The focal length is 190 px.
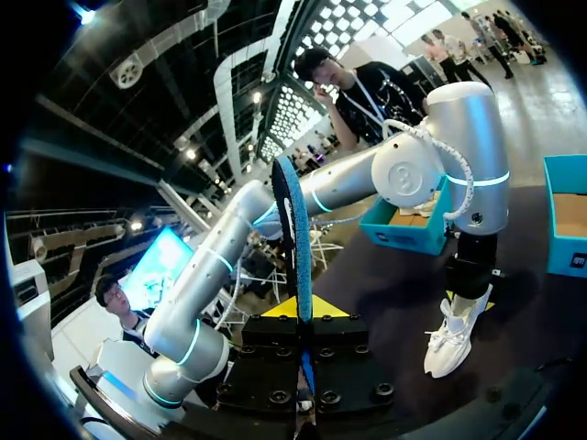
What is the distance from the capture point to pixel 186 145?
5.14 meters

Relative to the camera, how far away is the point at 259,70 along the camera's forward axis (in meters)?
4.81

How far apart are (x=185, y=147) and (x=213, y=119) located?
1.34 meters

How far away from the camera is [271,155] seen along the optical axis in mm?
7077

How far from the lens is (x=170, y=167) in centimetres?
518.8

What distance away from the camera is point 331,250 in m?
2.88

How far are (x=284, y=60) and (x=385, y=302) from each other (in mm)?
7945

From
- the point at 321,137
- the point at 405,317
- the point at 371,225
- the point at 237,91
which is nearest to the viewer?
the point at 405,317

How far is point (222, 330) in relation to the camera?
10.013 feet

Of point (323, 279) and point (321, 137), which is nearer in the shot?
point (323, 279)

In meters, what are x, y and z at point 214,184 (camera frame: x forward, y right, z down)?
(7.025, -3.708, -1.631)

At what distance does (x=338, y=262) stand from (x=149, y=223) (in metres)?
7.32

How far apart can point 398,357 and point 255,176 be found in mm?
7415

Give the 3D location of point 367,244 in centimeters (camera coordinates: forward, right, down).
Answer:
(93.2, 30.4, 9.5)

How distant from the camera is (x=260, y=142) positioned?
7014 mm

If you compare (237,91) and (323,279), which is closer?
(323,279)

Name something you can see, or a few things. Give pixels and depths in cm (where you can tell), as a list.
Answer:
- insole [293, 229]
- shoe [454, 334]: 26.4 cm

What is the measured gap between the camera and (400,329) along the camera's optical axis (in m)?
0.47
